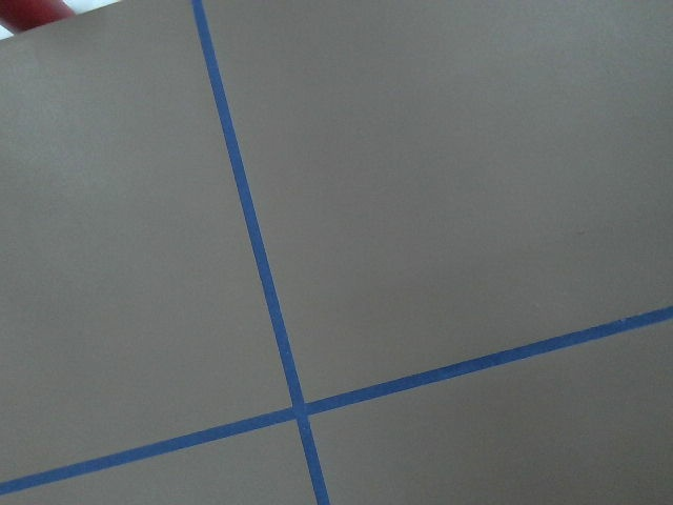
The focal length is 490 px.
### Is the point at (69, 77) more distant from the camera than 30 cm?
Yes

